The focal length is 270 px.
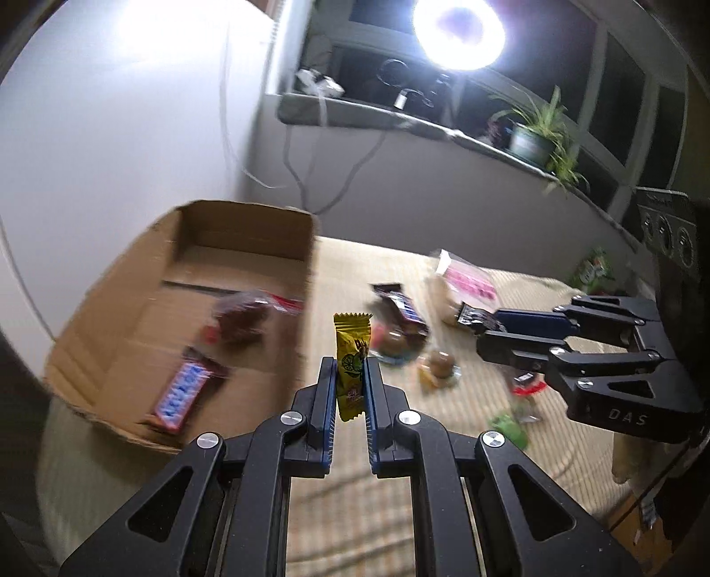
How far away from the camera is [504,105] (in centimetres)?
101.0

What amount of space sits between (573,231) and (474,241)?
418 millimetres

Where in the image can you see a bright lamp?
(459, 31)

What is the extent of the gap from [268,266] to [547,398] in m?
0.35

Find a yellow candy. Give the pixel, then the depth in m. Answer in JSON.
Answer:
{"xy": [350, 368], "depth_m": 0.113}

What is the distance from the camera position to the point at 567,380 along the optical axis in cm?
8.8

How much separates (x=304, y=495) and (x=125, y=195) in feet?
1.06

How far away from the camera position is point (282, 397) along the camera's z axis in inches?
7.22

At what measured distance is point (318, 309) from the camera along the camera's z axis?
0.892 feet

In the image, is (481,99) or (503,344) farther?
(481,99)

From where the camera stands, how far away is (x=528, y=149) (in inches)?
23.55

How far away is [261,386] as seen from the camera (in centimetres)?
18.8

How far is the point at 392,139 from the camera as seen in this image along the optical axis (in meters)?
0.57

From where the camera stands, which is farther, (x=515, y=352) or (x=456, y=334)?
(x=456, y=334)

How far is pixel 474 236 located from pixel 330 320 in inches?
25.14

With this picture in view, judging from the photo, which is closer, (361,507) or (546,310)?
(361,507)

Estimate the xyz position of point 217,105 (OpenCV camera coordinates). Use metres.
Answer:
(-0.221, -0.317, 0.334)

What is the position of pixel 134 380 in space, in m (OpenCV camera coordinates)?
(-0.167, 0.066, 0.156)

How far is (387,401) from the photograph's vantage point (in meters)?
0.09
